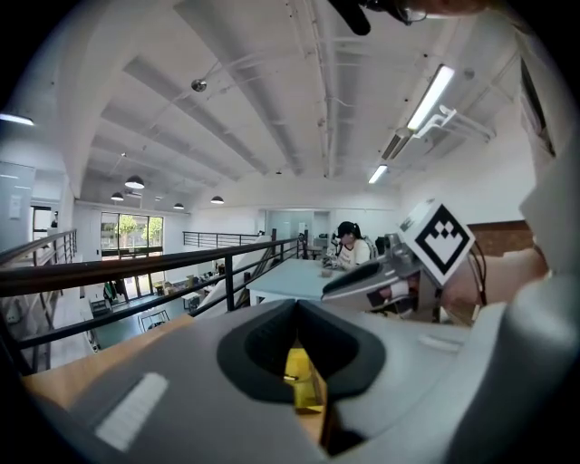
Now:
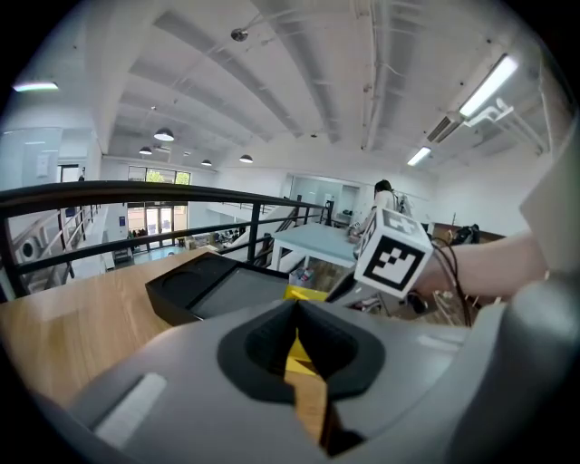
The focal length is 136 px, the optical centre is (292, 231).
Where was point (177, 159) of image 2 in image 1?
[149, 204]
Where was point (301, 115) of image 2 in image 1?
[265, 154]
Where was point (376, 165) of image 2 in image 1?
[341, 189]
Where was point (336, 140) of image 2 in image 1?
[300, 172]
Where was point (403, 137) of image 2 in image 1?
[360, 159]
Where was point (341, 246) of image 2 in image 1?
[314, 284]
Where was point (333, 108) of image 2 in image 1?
[293, 144]
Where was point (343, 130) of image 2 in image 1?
[305, 162]
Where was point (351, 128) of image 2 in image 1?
[312, 159]
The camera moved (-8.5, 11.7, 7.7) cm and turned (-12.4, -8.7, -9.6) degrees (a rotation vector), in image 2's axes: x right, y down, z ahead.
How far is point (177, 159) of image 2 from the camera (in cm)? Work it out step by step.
Same point in image 1: (149, 204)
Lens distortion: too large to triangulate
Estimated depth ≈ 476.8 cm
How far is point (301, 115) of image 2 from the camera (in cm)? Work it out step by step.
Same point in image 1: (265, 154)
Lens distortion: too large to triangulate
Estimated depth ≈ 356.9 cm
